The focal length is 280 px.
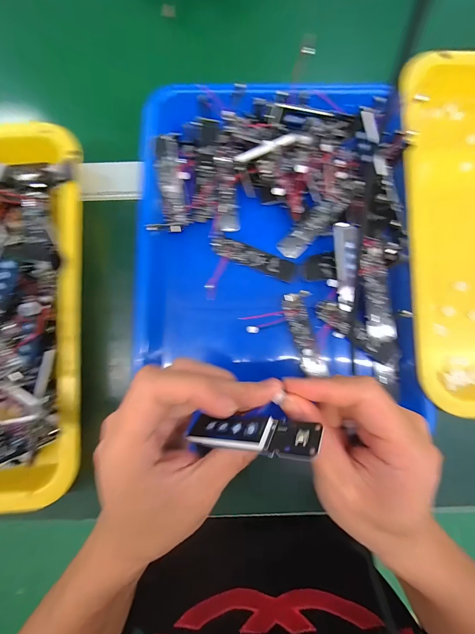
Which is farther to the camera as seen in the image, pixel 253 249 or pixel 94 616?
pixel 253 249

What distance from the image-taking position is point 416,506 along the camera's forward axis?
137 mm

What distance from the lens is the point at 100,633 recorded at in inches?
7.61

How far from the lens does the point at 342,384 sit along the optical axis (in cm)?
15.0

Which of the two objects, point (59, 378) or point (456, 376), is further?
point (456, 376)

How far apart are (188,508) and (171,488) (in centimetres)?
1.6

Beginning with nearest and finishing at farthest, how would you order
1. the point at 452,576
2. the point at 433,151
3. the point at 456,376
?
1. the point at 452,576
2. the point at 456,376
3. the point at 433,151

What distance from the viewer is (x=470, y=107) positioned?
11.30 inches

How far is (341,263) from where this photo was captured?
0.811 feet

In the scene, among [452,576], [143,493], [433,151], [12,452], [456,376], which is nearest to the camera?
[143,493]

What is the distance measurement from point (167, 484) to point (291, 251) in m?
0.211

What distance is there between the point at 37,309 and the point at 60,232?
0.079m

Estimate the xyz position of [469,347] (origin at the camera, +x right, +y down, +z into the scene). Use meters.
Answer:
(0.211, 0.028, 0.258)

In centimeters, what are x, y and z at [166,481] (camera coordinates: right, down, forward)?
(-3.5, 8.0, 13.9)

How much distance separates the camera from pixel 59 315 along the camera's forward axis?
0.778ft

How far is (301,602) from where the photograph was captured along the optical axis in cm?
25.9

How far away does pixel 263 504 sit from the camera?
10.74 inches

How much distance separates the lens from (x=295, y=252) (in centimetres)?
26.7

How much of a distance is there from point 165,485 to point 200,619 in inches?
8.34

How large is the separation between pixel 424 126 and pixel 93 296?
1.261ft

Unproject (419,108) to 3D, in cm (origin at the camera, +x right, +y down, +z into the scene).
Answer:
(19.0, -21.6, 29.5)

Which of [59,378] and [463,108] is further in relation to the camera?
[463,108]

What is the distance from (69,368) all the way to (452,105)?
44.3 centimetres
